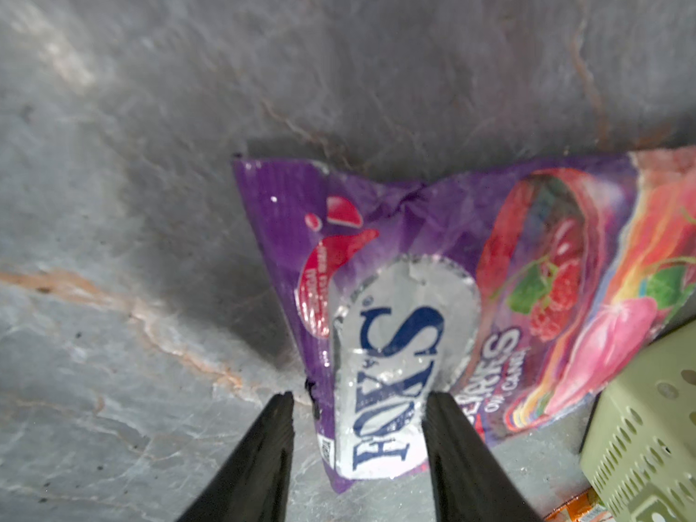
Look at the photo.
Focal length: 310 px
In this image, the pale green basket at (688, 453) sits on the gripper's right.
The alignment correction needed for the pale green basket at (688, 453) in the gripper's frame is 15.7 cm to the right and 6.4 cm down.
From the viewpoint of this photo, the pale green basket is 14.6 cm away.
